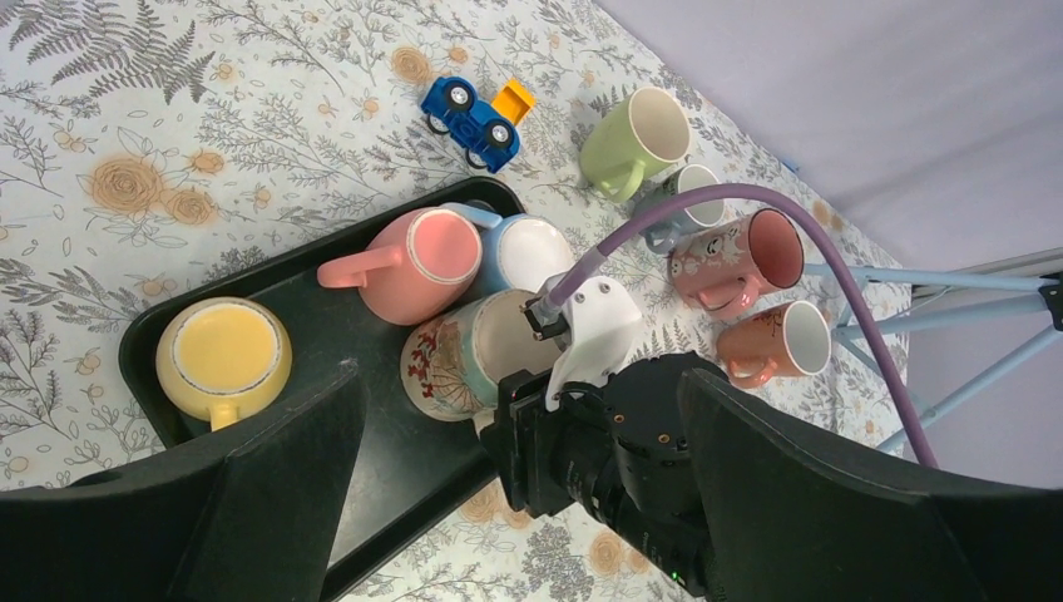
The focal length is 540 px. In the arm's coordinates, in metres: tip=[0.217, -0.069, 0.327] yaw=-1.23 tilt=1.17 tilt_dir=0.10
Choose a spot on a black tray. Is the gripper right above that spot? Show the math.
Black tray: at (423, 467)
Spot straight below the gripper: (327, 410)
Error right in the picture ≈ 0.079 m
Error up in the picture ≈ -0.044 m
Picture right, in the arm's axes = (cos(yaw), sin(yaw)) = (cos(-1.23), sin(-1.23)) = (0.334, -0.942)
Picture up, in the arm's axes = (-sin(yaw), cos(yaw)) = (0.942, 0.334)
Move = error right · picture right + error up · picture up = 0.079 · (0.334, -0.942) + (-0.044) · (0.942, 0.334) = (-0.015, -0.089) m
New position = tip + move = (0.217, -0.069) + (-0.015, -0.089) = (0.202, -0.158) m
Length of the move = √((-0.015)² + (-0.089)²) = 0.090 m
Lined up (within 0.02 m)? 0.090 ≥ 0.02, so no
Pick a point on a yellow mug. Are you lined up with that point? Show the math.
Yellow mug: at (223, 354)
Spot straight below the gripper: (327, 410)
Error right in the picture ≈ -0.075 m
Error up in the picture ≈ 0.027 m
Picture right, in the arm's axes = (cos(yaw), sin(yaw)) = (cos(-1.23), sin(-1.23)) = (0.334, -0.942)
Picture up, in the arm's axes = (-sin(yaw), cos(yaw)) = (0.942, 0.334)
Move = error right · picture right + error up · picture up = -0.075 · (0.334, -0.942) + 0.027 · (0.942, 0.334) = (0.000, 0.080) m
New position = tip + move = (0.217, -0.069) + (0.000, 0.080) = (0.217, 0.011) m
Length of the move = √(0.000² + 0.080²) = 0.080 m
Lined up (within 0.02 m)? 0.080 ≥ 0.02, so no
